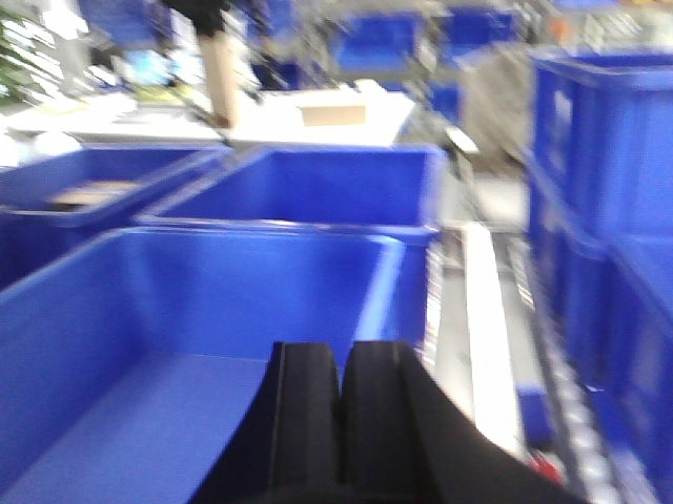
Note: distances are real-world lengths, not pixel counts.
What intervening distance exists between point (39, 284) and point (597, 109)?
21.62 inches

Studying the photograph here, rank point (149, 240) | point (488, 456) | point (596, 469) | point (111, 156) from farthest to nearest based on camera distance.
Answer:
point (111, 156), point (149, 240), point (596, 469), point (488, 456)

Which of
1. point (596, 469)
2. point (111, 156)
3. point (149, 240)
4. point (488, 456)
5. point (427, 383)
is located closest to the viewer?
point (488, 456)

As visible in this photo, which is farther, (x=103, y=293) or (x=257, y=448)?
(x=103, y=293)

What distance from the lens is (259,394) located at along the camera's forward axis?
98 mm

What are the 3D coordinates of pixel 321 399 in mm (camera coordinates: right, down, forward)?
(-3, 31, 96)

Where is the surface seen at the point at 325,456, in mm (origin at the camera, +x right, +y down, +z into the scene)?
(-2, 35, 82)

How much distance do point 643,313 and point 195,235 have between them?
1.417 feet

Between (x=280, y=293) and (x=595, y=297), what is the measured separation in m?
0.325

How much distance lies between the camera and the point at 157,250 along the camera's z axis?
570 millimetres

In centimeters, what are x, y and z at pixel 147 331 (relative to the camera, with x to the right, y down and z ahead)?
(-22.5, 11.6, 62.2)

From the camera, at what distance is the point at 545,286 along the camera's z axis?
77.6cm

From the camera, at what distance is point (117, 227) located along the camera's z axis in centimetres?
69.0

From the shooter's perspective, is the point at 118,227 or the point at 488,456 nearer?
the point at 488,456

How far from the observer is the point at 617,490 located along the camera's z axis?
43.4cm

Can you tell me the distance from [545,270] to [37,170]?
91.4cm

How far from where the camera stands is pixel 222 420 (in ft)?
1.694

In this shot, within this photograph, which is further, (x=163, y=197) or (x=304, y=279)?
(x=163, y=197)

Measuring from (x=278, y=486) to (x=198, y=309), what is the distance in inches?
21.11

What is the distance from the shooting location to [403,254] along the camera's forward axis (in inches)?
21.14

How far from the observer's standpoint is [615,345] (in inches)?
19.56

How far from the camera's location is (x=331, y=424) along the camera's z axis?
9.1 cm

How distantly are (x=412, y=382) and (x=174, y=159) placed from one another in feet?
3.335
